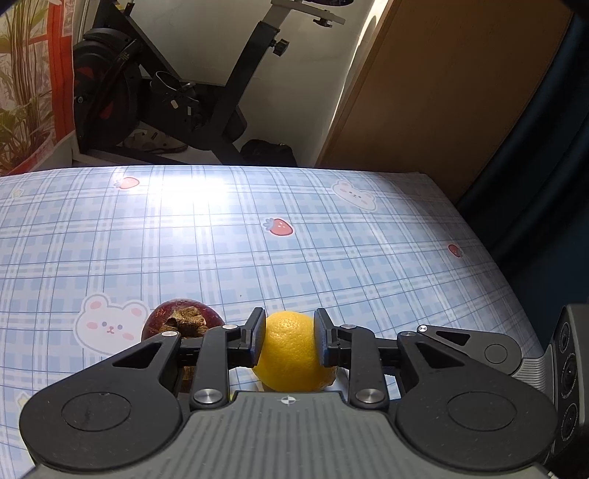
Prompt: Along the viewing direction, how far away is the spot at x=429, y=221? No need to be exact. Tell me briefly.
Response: That's 39 cm.

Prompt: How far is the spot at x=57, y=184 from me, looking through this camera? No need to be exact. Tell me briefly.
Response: Depth: 24 cm.

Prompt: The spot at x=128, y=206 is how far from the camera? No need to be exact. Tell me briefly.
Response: Its depth is about 25 cm.

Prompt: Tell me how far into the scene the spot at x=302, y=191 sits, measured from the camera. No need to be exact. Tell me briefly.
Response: It's about 34 cm away.

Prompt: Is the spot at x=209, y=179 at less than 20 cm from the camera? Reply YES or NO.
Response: NO

